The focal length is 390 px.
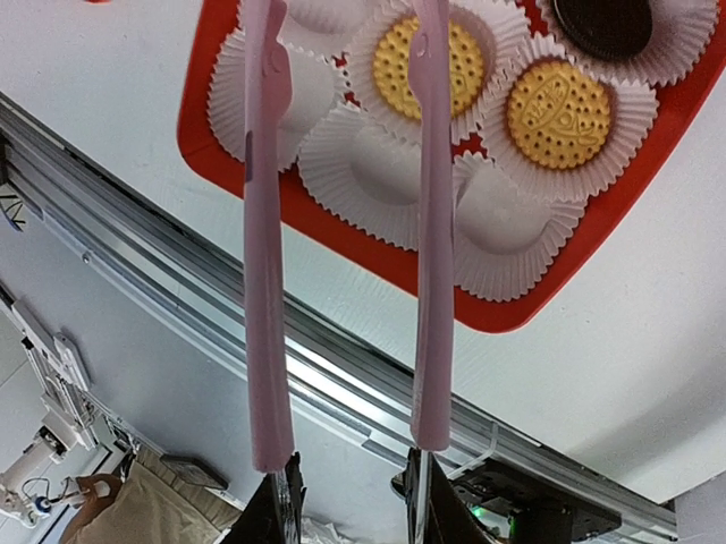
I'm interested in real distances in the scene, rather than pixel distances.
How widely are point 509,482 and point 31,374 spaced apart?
6.424 feet

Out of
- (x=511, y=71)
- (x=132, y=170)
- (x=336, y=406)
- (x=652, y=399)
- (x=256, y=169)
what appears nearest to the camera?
(x=256, y=169)

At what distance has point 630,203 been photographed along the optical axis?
0.113 meters

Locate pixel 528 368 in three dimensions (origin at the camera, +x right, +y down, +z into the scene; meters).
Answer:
(0.118, 0.066, 0.243)

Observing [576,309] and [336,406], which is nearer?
[576,309]

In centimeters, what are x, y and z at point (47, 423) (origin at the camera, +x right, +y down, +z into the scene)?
(-78.1, 38.3, 72.5)

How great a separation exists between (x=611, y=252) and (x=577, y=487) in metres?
0.249

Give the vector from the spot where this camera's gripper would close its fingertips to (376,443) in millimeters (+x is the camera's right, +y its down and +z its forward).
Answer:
(20, 103, 237)

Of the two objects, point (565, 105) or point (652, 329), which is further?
point (652, 329)

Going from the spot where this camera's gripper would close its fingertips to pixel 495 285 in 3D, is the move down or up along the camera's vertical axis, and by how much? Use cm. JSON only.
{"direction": "up", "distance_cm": 4.6}

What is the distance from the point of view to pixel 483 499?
1.072 ft

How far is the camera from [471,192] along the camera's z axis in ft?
0.621

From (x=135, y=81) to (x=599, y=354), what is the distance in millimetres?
366

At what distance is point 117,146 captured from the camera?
0.261 m

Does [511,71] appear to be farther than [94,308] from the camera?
No

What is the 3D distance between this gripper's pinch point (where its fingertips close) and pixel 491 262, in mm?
138

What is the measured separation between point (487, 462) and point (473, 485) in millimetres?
41

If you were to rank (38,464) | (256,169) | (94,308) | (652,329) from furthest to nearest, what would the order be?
(38,464) > (94,308) > (652,329) > (256,169)

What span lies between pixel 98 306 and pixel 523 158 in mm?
446

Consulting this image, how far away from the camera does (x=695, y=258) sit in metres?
0.160

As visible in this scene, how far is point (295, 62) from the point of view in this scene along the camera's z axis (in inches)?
6.19

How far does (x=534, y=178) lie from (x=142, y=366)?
458 mm

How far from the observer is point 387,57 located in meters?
0.151

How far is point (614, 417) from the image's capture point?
24.0 centimetres

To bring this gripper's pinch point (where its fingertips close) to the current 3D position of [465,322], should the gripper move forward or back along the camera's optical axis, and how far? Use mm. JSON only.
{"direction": "forward", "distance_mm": 74}

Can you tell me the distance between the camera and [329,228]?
0.179 metres

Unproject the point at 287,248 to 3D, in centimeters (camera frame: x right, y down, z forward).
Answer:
(-4.5, -1.6, 25.8)
